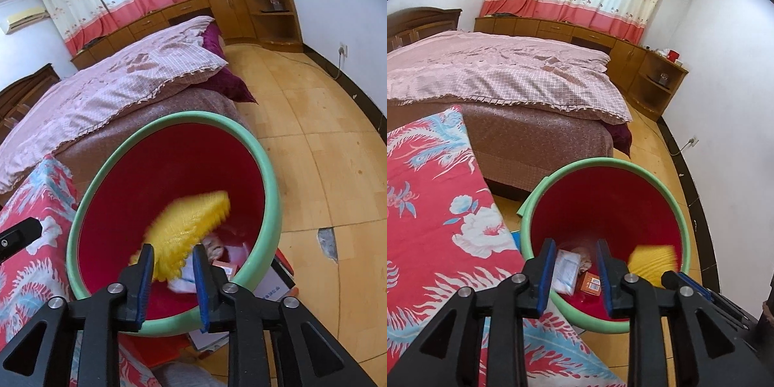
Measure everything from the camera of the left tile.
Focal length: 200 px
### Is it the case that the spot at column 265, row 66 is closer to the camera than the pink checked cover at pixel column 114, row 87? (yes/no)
No

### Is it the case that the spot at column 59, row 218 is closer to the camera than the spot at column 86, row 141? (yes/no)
Yes

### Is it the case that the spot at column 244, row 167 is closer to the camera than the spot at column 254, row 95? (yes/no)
Yes

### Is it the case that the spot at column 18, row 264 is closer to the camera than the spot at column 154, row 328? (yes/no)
No

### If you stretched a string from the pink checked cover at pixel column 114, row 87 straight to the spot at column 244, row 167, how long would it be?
About 21.7 in

